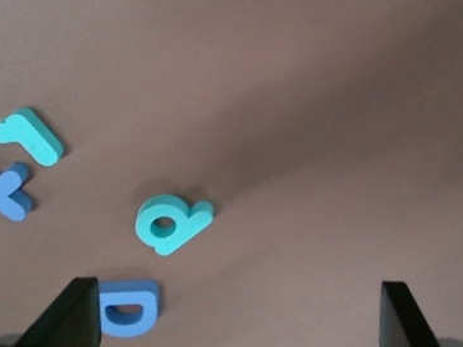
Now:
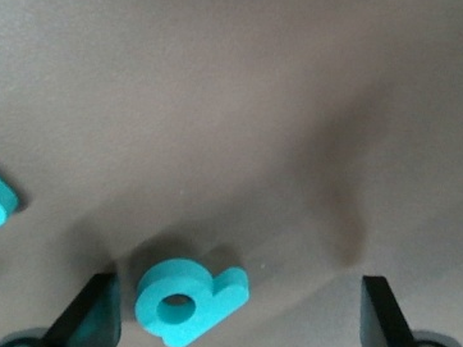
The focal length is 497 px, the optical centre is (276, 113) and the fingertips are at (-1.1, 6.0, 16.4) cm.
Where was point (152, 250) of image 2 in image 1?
[149, 186]
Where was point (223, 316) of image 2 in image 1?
[195, 233]
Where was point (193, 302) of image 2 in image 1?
[174, 223]
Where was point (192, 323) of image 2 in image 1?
[174, 237]
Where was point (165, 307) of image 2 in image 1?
[156, 226]
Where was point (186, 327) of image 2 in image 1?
[170, 240]
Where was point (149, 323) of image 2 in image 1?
[144, 236]
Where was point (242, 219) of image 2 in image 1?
[211, 168]
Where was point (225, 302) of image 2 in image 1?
[196, 223]
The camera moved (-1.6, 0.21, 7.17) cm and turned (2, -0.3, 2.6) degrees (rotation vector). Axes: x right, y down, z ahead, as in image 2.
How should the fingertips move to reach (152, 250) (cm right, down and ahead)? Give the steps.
In image 1: (149, 186)
Lens distortion: small
Without the rotation = (149, 186) rotated by (-2, 0.3, -2.6) degrees = (155, 209)
Disparity in y = 209 - 250 = -41 px
Pixels from centre = 209 - 113 = 96 px
Depth = (focal length * move down - pixels from centre * move ahead) / disparity = (497 * 0.21 - 96 * 7.17) / (-41) = (104.37 - 688.32) / (-41) = -583.95 / (-41) = 14.2 cm
Right of the camera = (x - centre x) * depth / focal length = (152 - 276) * 14.2 / 497 = -3.5 cm
Down from the camera = (y - centre y) * depth / focal length = (250 - 113) * 14.2 / 497 = 3.9 cm
Offset = (right, down, depth) - fingertips = (-3.5, 3.9, 14.2) - (-1.1, 6.0, 16.4) = (-2.4, -2.1, -2.2) cm
Between the fingers? no
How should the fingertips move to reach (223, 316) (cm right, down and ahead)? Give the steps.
In image 1: (195, 233)
Lens distortion: small
Without the rotation = (195, 233) rotated by (-2, 0.3, -2.6) degrees = (203, 255)
Disparity in y = 255 - 316 = -61 px
Pixels from centre = 255 - 113 = 142 px
Depth = (focal length * move down - pixels from centre * move ahead) / disparity = (497 * 0.21 - 142 * 7.17) / (-61) = (104.37 - 1018.14) / (-61) = -913.77 / (-61) = 15.0 cm
Right of the camera = (x - centre x) * depth / focal length = (223 - 276) * 15.0 / 497 = -1.6 cm
Down from the camera = (y - centre y) * depth / focal length = (316 - 113) * 15.0 / 497 = 6.1 cm
Offset = (right, down, depth) - fingertips = (-1.6, 6.1, 15.0) - (-1.1, 6.0, 16.4) = (-0.5, 0.1, -1.4) cm
Between the fingers? yes
